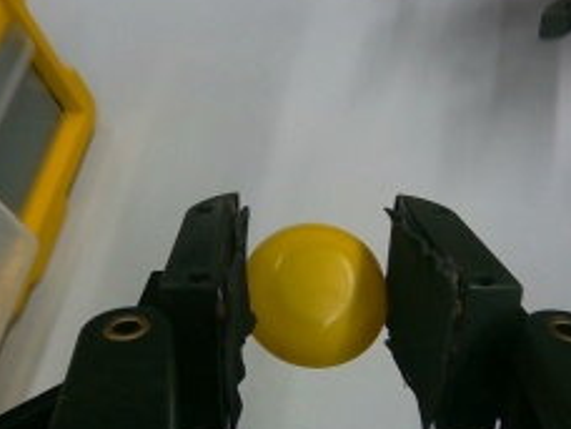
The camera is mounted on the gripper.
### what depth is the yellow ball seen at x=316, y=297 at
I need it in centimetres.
The camera is 8.8 centimeters from the yellow ball seen at x=316, y=297.

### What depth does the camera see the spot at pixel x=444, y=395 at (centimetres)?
7.4 centimeters, roughly.

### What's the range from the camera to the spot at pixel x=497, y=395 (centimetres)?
Roughly 7.5 centimeters from the viewpoint.

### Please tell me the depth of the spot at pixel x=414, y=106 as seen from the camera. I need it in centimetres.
Maybe 37.2 centimeters.

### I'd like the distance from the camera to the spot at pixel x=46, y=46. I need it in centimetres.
About 30.9 centimeters.

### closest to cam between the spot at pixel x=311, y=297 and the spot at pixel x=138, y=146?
the spot at pixel x=311, y=297

